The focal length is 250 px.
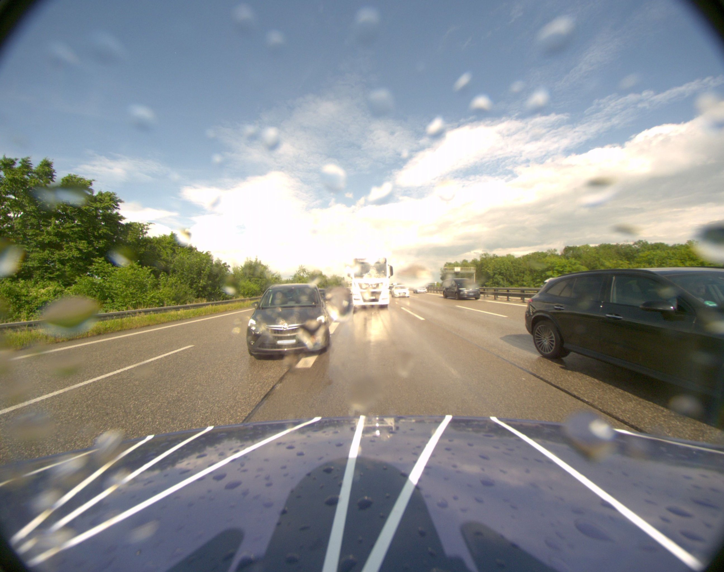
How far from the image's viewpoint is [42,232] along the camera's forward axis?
15234 mm

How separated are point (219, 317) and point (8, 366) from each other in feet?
29.6

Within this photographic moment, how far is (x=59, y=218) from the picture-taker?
16852mm

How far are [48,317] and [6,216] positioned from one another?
1173cm

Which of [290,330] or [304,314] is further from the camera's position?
[304,314]

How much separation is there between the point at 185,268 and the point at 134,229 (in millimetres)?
4461

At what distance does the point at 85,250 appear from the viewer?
603 inches

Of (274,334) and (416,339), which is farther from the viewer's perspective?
(416,339)

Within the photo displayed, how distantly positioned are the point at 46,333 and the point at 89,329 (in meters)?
1.21

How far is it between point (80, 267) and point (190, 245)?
577 inches

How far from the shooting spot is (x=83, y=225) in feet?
54.5

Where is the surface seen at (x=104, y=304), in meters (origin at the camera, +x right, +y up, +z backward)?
(-14.01, -0.87, -13.77)

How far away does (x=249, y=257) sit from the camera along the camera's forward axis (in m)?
35.1

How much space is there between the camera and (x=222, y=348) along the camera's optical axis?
717 centimetres

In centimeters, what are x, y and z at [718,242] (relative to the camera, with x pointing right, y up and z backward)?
(6302, 821, -4515)

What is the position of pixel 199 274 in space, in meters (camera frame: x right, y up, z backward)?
(-13.99, 1.24, -21.64)

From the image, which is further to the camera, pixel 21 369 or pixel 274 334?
pixel 21 369

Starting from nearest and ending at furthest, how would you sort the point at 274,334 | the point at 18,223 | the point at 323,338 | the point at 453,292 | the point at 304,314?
1. the point at 274,334
2. the point at 323,338
3. the point at 304,314
4. the point at 18,223
5. the point at 453,292

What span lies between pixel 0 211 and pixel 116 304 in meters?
11.0

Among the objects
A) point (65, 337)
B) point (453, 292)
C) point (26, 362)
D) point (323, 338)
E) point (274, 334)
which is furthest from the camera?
point (453, 292)

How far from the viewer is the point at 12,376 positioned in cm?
539

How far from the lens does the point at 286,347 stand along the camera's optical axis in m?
5.03

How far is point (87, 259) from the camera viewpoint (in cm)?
1630
